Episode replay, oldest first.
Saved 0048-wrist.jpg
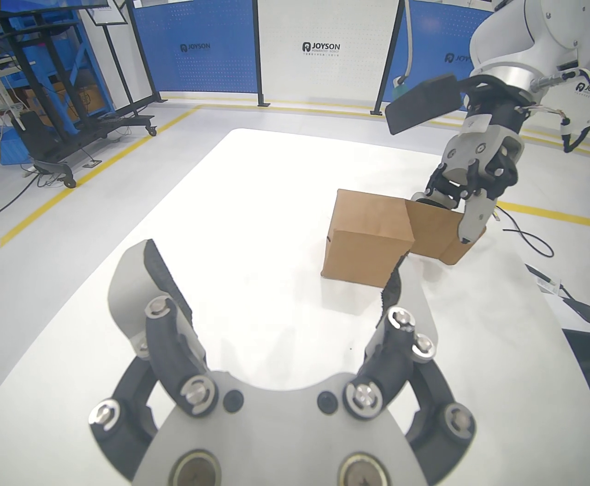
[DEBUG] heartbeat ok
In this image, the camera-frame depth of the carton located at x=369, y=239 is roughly 0.23m.
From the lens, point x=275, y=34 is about 2.28m away.
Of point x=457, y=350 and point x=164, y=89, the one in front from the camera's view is point x=457, y=350.
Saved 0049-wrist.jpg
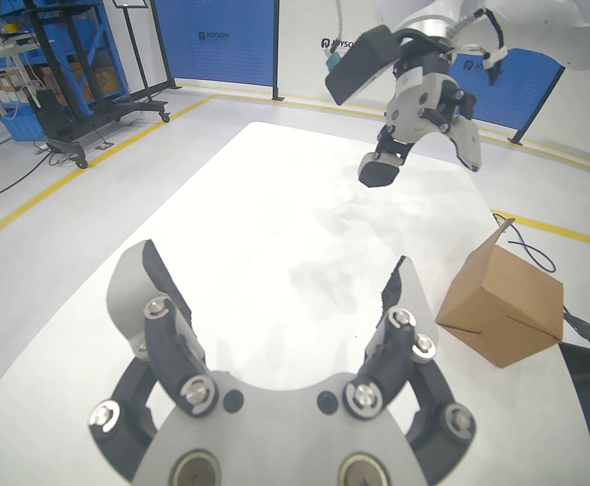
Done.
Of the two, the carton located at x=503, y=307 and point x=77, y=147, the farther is point x=77, y=147.
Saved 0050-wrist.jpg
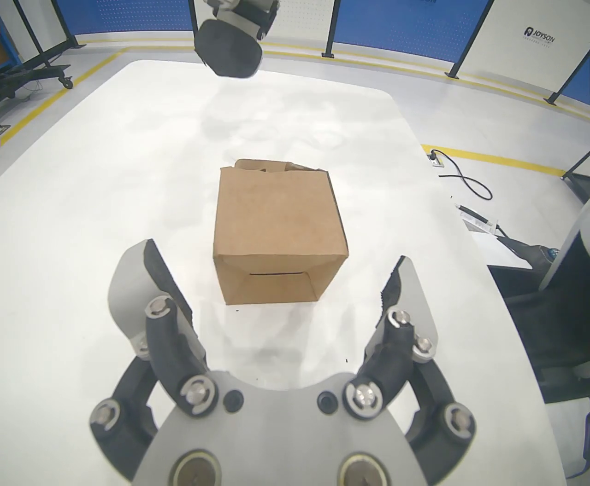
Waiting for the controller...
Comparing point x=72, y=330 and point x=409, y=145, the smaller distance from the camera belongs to point x=72, y=330.
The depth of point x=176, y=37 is 2.31m.
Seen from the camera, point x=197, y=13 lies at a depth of 2.12m.
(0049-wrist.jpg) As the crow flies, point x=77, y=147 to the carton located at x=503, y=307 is 2.21m.
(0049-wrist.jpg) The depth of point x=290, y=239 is 0.33m.
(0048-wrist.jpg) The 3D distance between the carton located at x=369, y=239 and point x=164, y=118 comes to 3.14m.
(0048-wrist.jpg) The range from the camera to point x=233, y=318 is 0.24m.
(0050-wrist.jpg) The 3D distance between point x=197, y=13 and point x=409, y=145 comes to 3.08m.
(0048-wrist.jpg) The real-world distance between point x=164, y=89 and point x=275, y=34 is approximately 1.71m.
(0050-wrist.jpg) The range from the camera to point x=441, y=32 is 2.13m.
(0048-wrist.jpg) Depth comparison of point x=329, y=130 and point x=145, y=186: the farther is point x=329, y=130.
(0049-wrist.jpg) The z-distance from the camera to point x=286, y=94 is 2.80m.
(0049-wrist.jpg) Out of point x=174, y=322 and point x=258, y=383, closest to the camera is point x=174, y=322.
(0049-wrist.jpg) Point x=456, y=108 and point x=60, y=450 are 0.48m apart.
